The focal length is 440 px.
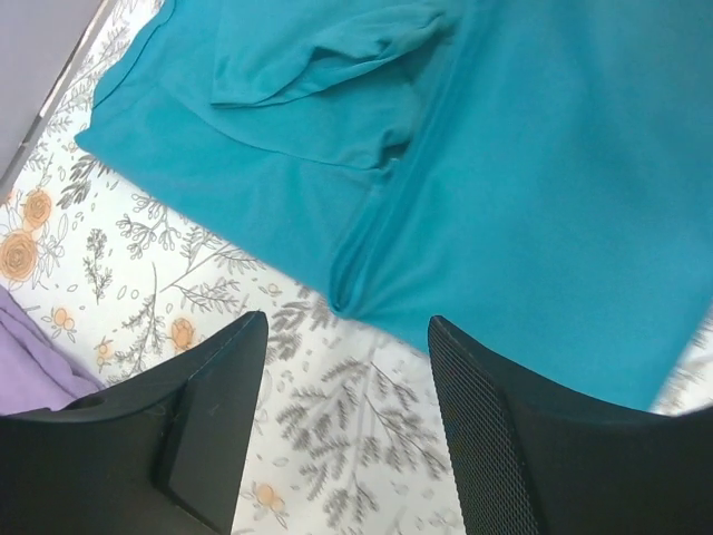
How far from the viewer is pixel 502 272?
0.789 feet

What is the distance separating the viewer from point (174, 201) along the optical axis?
29.6 cm

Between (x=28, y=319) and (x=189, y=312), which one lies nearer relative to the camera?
(x=189, y=312)

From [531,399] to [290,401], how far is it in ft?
0.713

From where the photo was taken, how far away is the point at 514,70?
0.244 m

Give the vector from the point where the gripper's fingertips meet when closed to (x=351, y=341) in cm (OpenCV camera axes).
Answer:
(0.4, 2.5, 11.7)

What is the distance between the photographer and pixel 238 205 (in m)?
0.284

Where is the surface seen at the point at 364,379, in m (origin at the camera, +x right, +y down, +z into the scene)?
(0.010, 0.065, 0.263)

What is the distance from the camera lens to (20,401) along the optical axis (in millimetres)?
311

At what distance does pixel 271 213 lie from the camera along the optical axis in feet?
0.910

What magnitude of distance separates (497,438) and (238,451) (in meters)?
0.072

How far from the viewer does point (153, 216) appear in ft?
1.014

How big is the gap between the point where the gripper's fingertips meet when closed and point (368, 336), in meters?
0.117

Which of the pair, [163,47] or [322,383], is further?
[163,47]

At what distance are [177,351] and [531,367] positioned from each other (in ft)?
0.737

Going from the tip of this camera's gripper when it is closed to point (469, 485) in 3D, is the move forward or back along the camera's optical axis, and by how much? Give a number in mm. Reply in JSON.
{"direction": "back", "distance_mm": 52}

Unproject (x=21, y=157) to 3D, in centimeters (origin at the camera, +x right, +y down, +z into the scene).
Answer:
(-26.8, -9.4, 35.5)

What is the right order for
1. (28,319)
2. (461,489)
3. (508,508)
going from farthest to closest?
1. (28,319)
2. (461,489)
3. (508,508)

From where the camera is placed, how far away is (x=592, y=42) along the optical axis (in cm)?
23.1

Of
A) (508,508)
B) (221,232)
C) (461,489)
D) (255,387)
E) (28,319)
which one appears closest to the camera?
(508,508)

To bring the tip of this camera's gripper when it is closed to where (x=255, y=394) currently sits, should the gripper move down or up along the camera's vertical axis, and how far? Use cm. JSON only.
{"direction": "down", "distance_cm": 2.1}

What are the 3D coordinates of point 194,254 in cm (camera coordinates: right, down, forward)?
(-10.5, -1.1, 29.8)

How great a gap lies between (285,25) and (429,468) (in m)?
0.289

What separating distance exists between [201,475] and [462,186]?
20.9 centimetres

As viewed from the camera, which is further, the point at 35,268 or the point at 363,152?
the point at 35,268

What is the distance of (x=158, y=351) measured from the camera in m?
0.301

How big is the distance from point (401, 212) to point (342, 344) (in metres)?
0.087
